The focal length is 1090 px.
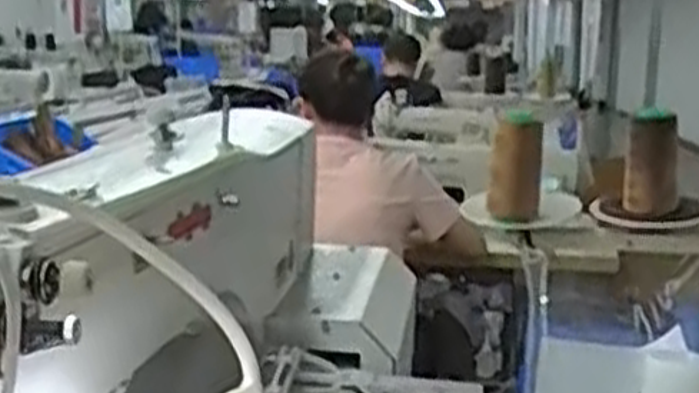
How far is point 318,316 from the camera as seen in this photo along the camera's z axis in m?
0.992

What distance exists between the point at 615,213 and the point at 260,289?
361 millimetres

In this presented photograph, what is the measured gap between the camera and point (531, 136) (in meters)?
1.060

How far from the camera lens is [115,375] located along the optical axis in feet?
2.209

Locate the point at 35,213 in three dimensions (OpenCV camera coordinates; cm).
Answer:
(-15.9, 0.9, 55.2)

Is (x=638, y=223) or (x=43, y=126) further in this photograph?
(x=43, y=126)

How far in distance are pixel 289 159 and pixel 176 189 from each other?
0.269 meters

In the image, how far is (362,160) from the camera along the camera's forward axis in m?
2.072

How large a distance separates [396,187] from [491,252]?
266mm

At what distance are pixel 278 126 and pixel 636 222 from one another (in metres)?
0.372

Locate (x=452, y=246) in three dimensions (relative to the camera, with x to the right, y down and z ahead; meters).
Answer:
(0.206, 0.100, 2.185)

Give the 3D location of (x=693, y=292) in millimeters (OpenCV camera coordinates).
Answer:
(354, 98, 1125)

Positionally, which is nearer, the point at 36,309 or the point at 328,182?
the point at 36,309

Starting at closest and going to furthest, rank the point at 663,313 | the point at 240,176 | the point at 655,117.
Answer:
1. the point at 240,176
2. the point at 655,117
3. the point at 663,313

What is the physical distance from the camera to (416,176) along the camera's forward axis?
2138 millimetres

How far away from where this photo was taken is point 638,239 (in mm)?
1093

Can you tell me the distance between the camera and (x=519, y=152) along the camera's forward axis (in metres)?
1.073

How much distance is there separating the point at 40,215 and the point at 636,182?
2.185 feet

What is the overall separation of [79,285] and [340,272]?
0.642 meters

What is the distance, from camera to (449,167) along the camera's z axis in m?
2.224

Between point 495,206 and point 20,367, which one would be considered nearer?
point 20,367

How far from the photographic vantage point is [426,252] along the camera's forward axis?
2243mm

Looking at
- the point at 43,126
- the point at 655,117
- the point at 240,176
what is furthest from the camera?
the point at 43,126
